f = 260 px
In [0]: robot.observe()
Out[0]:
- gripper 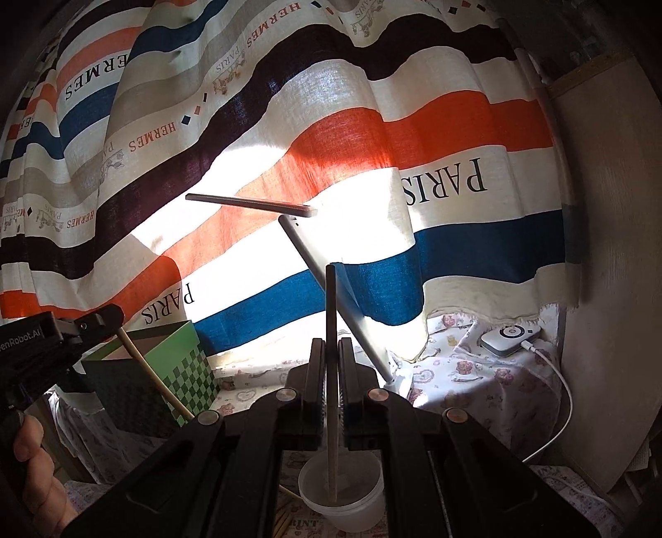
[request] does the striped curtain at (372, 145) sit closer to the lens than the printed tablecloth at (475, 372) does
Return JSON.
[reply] {"answer": true}
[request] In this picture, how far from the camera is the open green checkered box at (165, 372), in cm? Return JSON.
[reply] {"answer_cm": 25.3}
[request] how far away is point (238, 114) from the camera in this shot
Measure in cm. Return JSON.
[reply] {"answer_cm": 27.4}
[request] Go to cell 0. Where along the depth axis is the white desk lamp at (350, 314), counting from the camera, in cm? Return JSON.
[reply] {"answer_cm": 26.4}
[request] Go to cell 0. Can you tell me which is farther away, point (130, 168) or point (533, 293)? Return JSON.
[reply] {"answer": "point (130, 168)"}
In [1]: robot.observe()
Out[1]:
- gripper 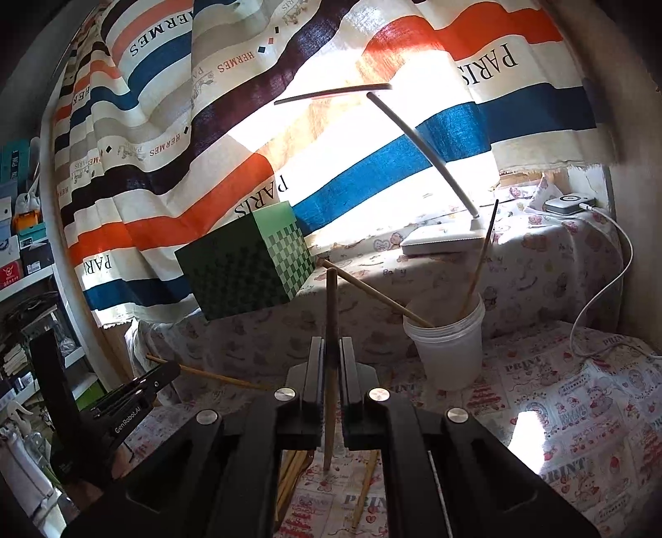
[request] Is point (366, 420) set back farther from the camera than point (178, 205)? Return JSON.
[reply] {"answer": false}
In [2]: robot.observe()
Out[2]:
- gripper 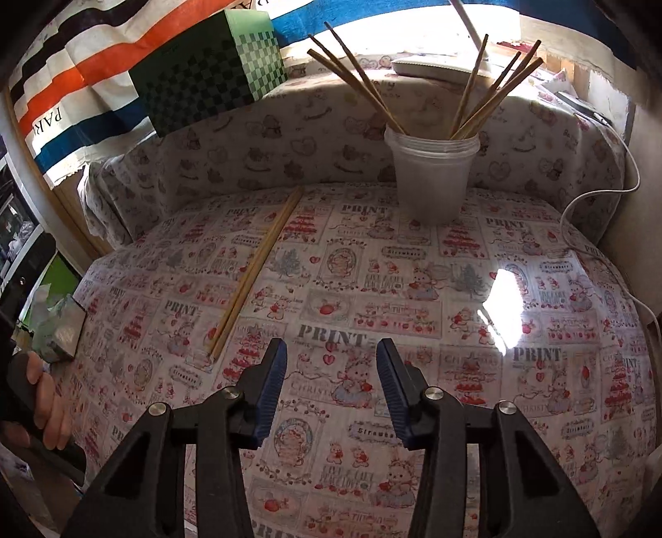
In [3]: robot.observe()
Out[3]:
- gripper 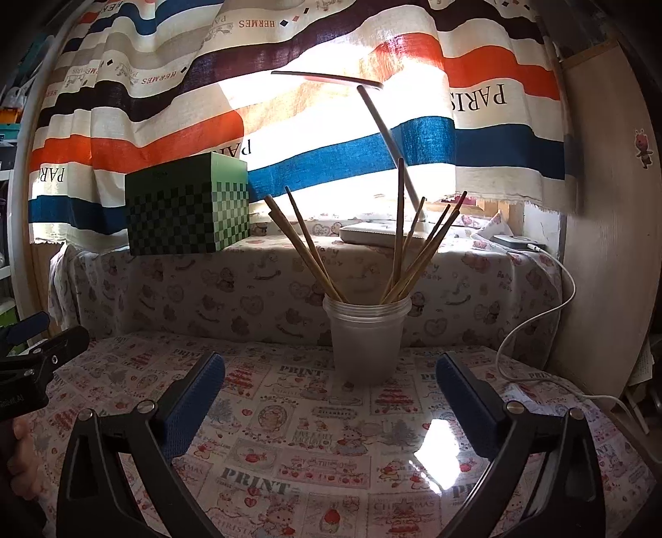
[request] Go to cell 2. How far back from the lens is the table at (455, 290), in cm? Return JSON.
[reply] {"answer_cm": 20.4}
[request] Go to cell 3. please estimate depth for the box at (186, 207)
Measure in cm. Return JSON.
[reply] {"answer_cm": 28.7}
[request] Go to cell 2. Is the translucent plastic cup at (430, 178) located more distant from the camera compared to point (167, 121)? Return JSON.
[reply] {"answer": false}
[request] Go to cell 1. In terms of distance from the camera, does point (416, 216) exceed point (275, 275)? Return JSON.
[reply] {"answer": true}
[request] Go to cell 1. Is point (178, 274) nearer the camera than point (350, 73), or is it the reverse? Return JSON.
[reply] {"answer": "point (350, 73)"}
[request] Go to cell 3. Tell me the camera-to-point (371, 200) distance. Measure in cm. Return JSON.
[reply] {"answer_cm": 41.0}
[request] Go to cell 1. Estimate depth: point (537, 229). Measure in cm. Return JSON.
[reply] {"answer_cm": 25.6}
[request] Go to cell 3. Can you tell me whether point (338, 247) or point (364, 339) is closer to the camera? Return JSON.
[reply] {"answer": "point (364, 339)"}
